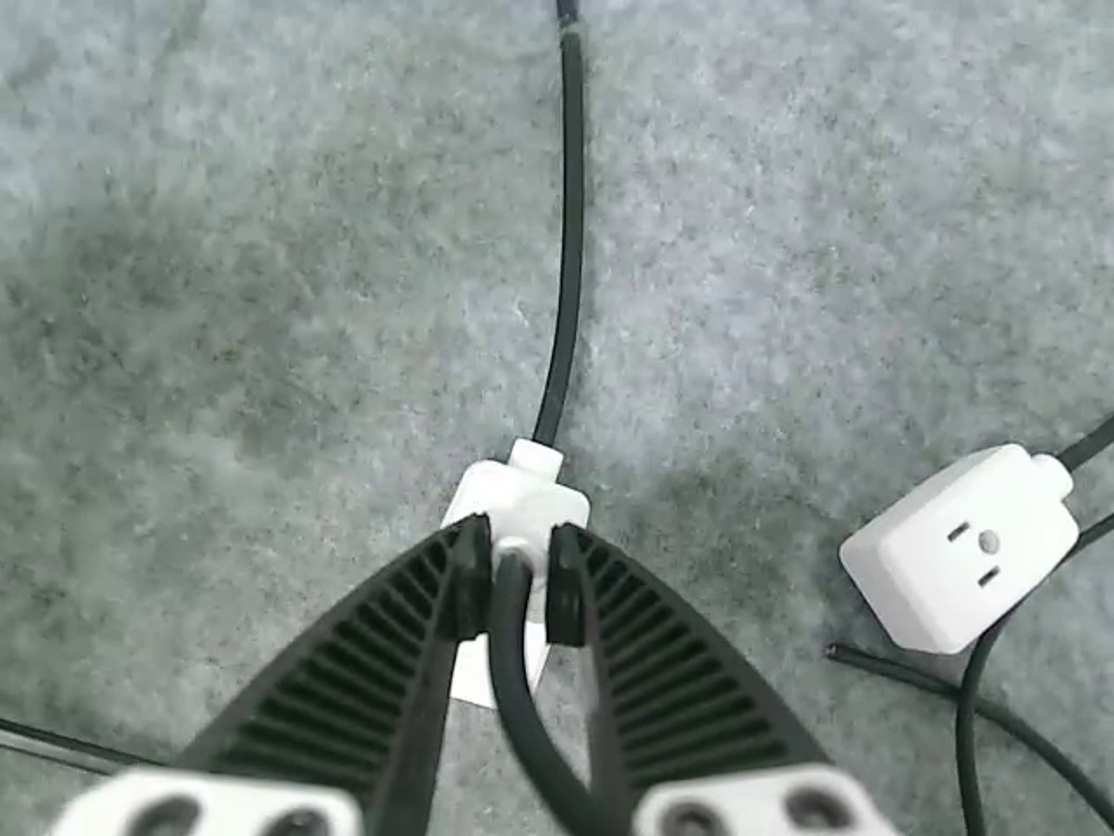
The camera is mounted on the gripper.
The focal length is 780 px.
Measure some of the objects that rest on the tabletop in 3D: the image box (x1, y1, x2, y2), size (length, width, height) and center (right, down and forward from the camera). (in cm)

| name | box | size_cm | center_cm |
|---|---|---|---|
| white plastic adapter | [839, 444, 1079, 655] | [5.6, 3.2, 2.3] | [9.6, 2.8, 18.7] |

